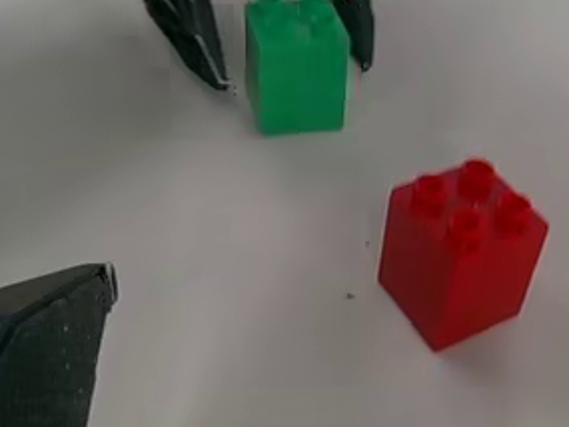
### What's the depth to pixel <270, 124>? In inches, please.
11.1

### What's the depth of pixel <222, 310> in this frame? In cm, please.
22.3

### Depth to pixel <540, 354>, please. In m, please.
0.212

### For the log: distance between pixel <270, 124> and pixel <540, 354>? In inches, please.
4.9

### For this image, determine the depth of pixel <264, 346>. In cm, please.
21.4

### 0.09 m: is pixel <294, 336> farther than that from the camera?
yes

